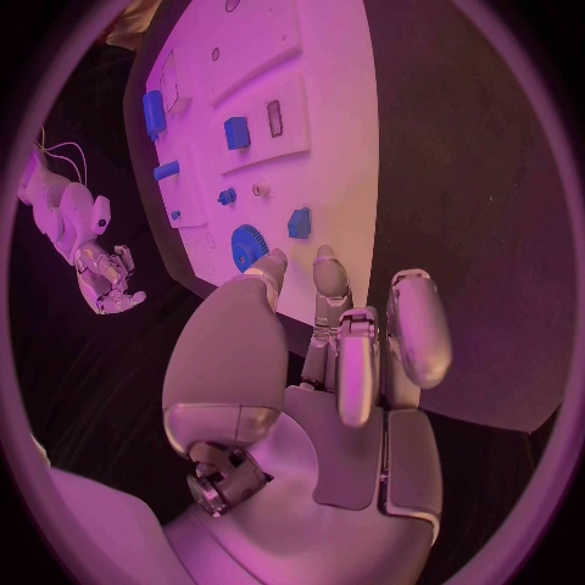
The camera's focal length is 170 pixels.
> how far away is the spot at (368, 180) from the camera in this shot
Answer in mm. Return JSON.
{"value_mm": 105}
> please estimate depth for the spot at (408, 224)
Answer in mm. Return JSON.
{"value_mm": 106}
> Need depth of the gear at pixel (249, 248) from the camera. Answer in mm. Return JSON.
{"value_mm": 185}
